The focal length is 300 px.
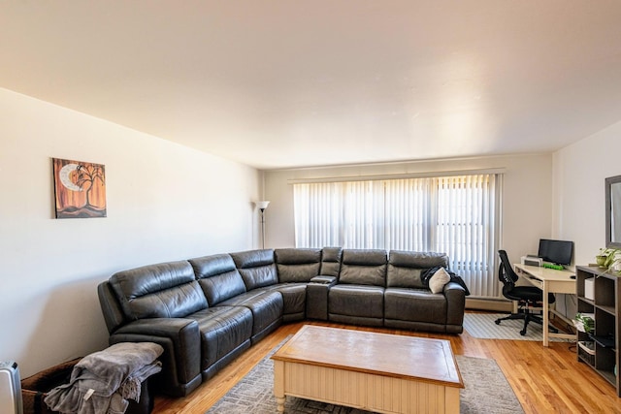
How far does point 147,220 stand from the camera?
333 centimetres

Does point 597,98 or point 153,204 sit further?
point 153,204

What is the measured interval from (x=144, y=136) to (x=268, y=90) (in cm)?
193

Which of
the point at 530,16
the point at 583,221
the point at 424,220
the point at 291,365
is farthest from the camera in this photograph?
the point at 424,220

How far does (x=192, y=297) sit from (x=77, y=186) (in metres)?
1.51

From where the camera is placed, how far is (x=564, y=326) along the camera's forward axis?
383 centimetres

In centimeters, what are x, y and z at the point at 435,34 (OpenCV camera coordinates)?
(62, -85, 147)

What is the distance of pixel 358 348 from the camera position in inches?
94.3

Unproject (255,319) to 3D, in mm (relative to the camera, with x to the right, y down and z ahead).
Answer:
(-606, 1243, 3287)

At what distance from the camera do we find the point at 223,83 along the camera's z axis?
2.04 metres

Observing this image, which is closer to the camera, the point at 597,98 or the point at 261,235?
the point at 597,98

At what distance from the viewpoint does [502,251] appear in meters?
3.98

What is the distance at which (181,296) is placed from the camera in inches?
121

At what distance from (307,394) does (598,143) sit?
3.93m

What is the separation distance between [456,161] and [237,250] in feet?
12.7

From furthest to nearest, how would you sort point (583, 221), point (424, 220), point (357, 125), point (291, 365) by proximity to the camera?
point (424, 220)
point (583, 221)
point (357, 125)
point (291, 365)

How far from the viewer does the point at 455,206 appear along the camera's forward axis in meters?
4.72

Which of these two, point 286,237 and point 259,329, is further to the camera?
point 286,237

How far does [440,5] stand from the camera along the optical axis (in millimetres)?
1266

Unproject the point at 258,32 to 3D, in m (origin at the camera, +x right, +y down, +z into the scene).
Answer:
(-0.26, -0.86, 1.47)

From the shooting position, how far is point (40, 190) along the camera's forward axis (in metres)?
2.38

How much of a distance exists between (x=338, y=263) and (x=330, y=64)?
3496 millimetres

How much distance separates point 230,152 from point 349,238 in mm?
2508
